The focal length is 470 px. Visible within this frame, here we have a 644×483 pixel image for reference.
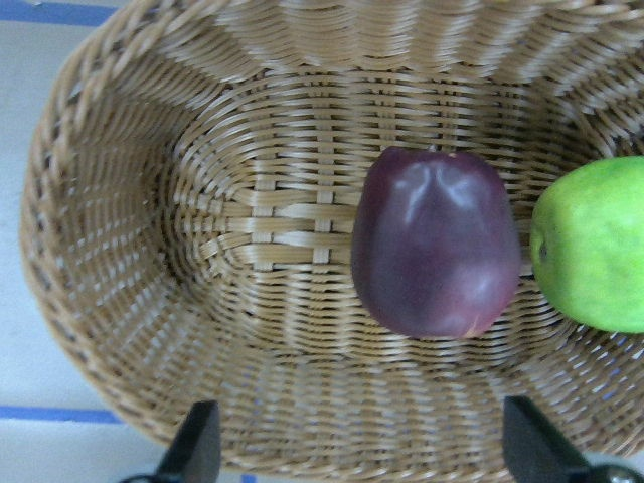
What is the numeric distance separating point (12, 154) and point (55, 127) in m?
0.099

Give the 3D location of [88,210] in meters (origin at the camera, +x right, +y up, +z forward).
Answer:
(-0.104, 0.014, 0.206)

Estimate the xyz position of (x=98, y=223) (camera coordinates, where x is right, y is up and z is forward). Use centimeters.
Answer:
(-10.3, 0.8, 21.4)

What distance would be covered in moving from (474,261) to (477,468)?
126 millimetres

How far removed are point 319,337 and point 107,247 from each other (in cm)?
12.4

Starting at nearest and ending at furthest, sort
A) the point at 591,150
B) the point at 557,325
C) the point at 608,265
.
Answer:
1. the point at 608,265
2. the point at 591,150
3. the point at 557,325

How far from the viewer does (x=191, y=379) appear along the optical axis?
0.247 meters

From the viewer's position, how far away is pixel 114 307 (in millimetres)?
226

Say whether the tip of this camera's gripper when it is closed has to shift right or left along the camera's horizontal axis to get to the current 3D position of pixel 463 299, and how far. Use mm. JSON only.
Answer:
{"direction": "right", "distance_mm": 44}

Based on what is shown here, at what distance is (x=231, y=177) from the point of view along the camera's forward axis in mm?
243

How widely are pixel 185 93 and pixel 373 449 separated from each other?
0.202 m

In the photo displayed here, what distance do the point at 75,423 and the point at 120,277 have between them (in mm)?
135

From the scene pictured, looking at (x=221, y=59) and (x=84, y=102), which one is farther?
(x=221, y=59)

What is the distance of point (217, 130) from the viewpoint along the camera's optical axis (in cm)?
23.6

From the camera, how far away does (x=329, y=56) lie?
8.61 inches

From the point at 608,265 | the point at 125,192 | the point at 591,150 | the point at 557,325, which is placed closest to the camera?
the point at 608,265

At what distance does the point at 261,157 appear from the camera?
9.44 inches

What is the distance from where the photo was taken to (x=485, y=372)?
0.278m

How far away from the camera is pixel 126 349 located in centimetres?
22.6

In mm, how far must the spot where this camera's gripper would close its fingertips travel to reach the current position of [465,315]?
62

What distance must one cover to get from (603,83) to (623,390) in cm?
16.3

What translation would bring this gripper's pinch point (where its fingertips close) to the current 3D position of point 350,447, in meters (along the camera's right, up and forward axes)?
(0.002, -0.051, 0.087)

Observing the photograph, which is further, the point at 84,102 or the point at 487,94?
the point at 487,94

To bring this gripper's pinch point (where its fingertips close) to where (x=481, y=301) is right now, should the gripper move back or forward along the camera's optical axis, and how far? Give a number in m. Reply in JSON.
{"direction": "forward", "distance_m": 0.029}

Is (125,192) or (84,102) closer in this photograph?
(84,102)

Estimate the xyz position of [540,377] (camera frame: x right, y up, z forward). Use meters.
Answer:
(0.127, -0.080, 0.273)

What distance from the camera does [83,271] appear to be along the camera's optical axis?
210mm
